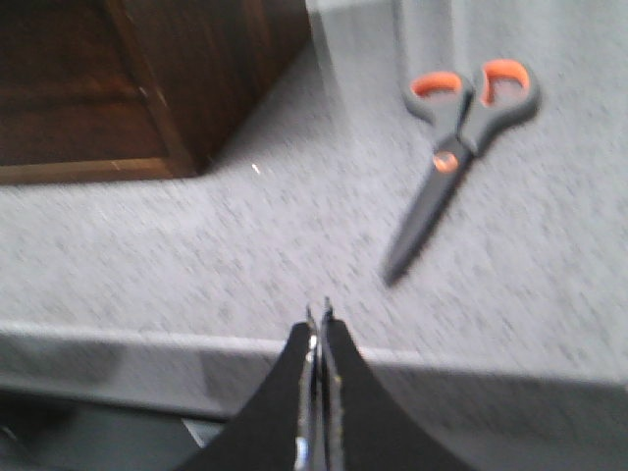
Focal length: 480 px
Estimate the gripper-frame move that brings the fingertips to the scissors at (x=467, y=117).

Right: 8.4 cm / up: 3.3 cm / forward: 17.0 cm.

